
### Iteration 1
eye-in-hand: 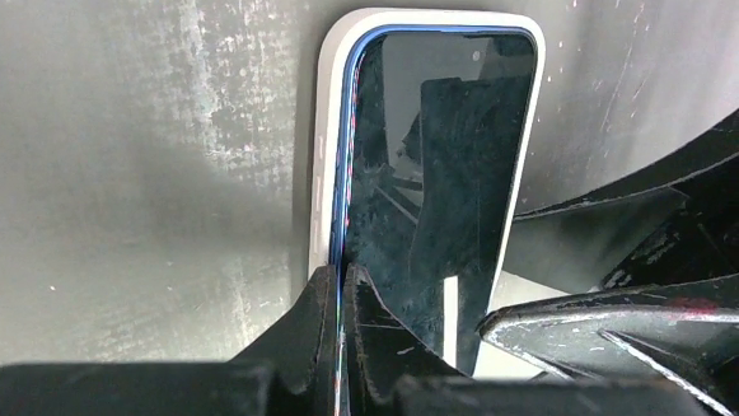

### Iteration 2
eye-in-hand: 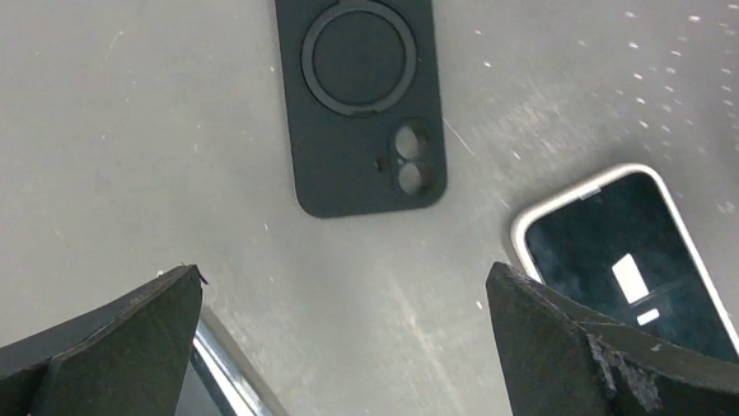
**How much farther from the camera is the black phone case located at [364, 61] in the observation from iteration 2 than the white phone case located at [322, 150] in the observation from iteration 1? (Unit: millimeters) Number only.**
105

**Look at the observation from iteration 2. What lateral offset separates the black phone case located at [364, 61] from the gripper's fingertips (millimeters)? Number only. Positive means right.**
+10

